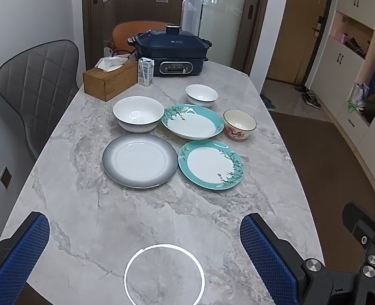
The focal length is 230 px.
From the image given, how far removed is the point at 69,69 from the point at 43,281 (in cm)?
100.1

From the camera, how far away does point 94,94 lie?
800 millimetres

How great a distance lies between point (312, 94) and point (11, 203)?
387.8cm

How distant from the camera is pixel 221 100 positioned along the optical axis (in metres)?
0.935

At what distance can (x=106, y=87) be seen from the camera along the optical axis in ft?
2.490

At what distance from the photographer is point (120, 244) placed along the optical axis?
44.2 cm

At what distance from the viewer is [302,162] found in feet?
6.596

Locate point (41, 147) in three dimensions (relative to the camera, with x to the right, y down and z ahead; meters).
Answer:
(-0.704, -0.023, 0.971)

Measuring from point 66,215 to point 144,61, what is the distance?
0.639 m

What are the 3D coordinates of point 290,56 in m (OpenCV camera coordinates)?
(1.636, -1.433, 3.123)

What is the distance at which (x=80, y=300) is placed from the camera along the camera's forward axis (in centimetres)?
33.6

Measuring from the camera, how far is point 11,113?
0.931 meters

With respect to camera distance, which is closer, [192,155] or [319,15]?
[192,155]

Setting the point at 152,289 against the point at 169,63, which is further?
the point at 169,63

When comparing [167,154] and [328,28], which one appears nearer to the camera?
[167,154]

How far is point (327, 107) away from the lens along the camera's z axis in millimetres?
3029

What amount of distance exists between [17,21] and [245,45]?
77.30 inches
